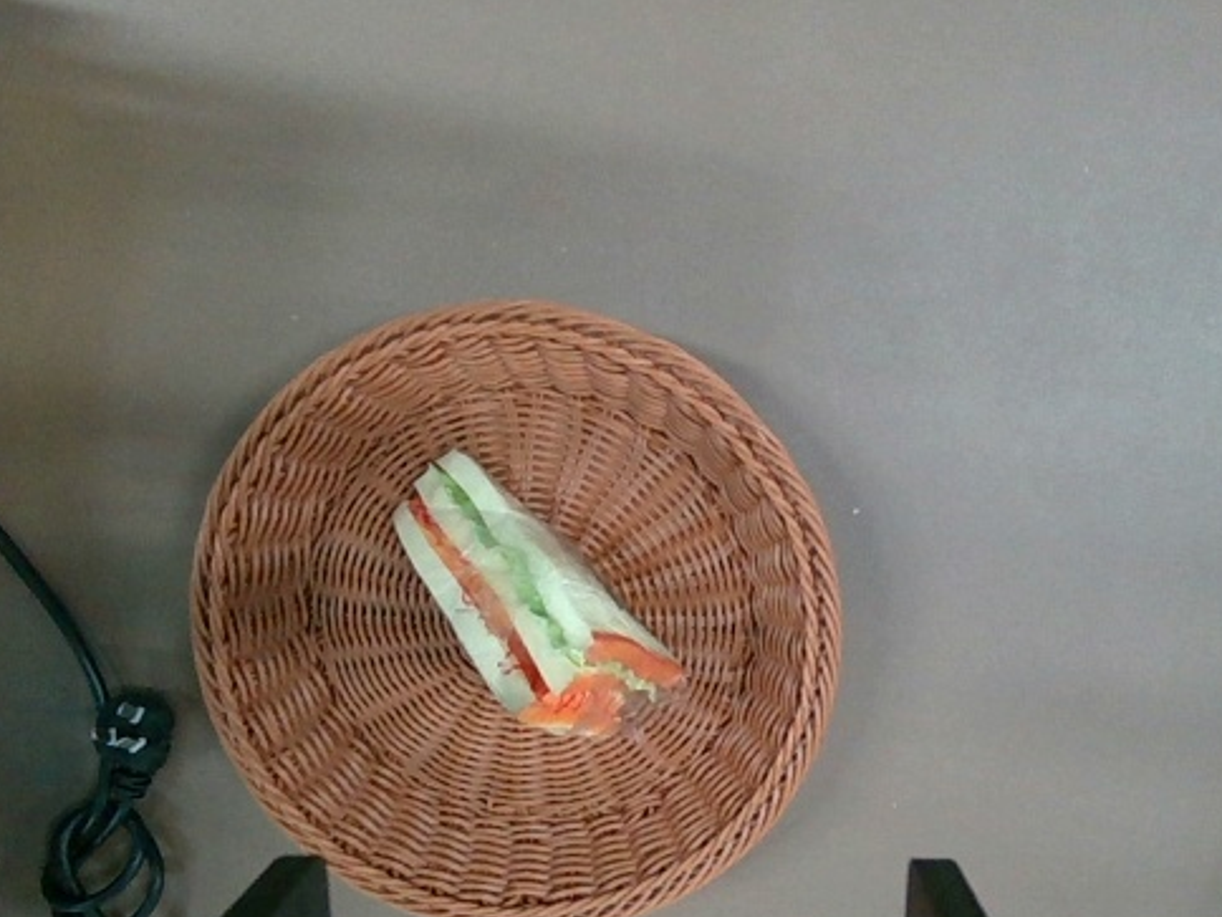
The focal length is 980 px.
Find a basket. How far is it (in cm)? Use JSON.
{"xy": [480, 822], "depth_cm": 49.8}
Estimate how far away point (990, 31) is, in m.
0.439
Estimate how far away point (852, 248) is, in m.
0.458
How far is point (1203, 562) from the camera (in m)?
0.483
